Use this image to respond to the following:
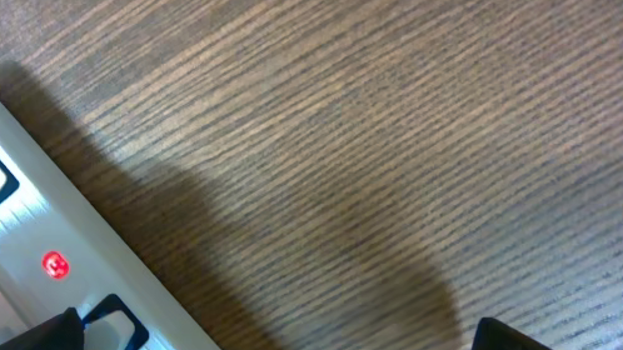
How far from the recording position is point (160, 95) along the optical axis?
119 mm

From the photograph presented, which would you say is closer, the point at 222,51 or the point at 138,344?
the point at 138,344

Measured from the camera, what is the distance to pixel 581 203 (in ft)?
0.344

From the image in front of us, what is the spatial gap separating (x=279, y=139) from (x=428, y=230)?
1.85 inches

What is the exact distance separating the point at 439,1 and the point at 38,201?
0.393 feet

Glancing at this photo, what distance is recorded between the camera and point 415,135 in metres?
0.110

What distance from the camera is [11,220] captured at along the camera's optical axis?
10.0 centimetres

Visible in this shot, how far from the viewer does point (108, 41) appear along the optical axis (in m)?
0.122

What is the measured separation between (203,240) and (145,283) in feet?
0.064

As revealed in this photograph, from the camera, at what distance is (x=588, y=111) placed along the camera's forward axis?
10.6 centimetres

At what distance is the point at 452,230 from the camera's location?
4.25 inches

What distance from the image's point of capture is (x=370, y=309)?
0.359ft

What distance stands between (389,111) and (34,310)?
10.5 cm

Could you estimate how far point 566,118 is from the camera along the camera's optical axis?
0.106m

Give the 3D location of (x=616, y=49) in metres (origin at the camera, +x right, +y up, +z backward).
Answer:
(0.074, 0.031, -0.106)

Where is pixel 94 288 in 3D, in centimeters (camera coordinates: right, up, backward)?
(-5.6, -2.9, -9.9)

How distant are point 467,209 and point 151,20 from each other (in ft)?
0.345

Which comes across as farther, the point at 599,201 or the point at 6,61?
the point at 6,61

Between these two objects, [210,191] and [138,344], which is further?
[210,191]

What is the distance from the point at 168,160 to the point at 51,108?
44 millimetres

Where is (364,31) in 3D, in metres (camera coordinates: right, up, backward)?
(0.014, 0.039, -0.113)
